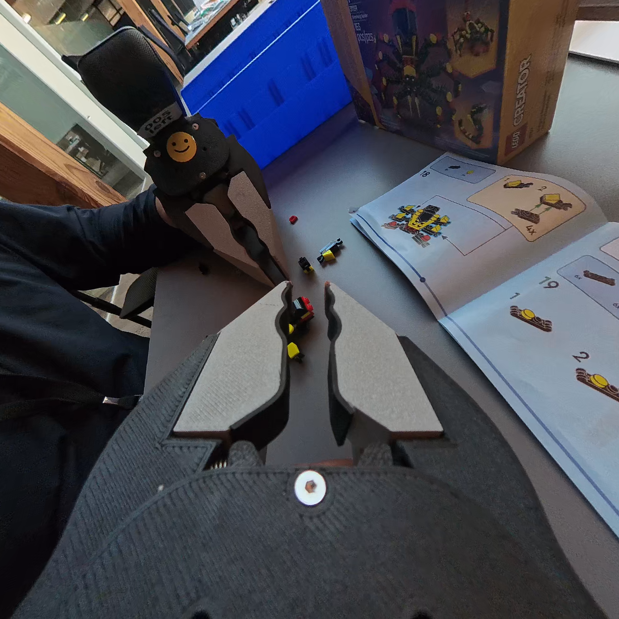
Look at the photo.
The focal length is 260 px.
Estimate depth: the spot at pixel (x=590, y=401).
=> 11.4 cm
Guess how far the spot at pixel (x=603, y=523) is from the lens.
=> 10.0 cm
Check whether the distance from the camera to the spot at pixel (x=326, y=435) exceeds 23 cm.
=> No
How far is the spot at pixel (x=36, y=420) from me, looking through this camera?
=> 25.7 cm
